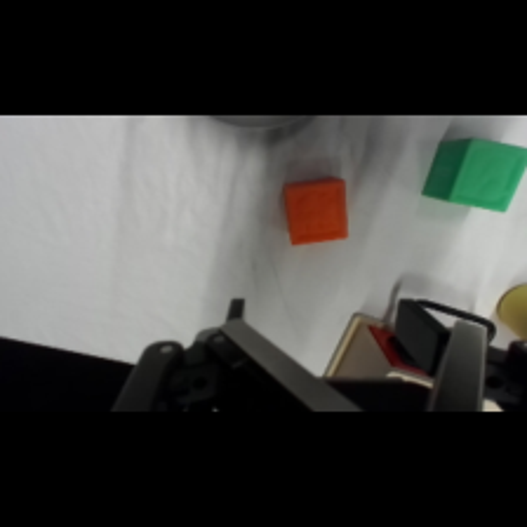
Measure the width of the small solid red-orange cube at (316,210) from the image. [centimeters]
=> 5.3
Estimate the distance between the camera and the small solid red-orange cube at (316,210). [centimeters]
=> 27.1
